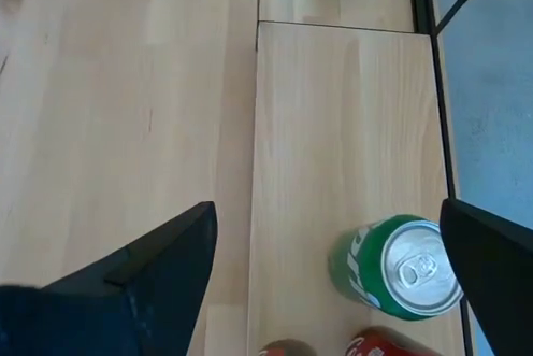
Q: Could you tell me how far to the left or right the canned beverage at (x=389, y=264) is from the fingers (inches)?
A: 1.9 inches right.
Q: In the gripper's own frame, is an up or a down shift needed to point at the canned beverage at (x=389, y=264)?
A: Move the gripper down.
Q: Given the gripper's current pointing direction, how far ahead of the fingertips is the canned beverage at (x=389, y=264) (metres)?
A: Looks like 0.076 metres.
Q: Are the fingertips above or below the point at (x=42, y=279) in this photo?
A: The fingertips appear above the point at (x=42, y=279) in the photo.
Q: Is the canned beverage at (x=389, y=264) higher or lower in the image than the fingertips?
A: The canned beverage at (x=389, y=264) is lower in the image.
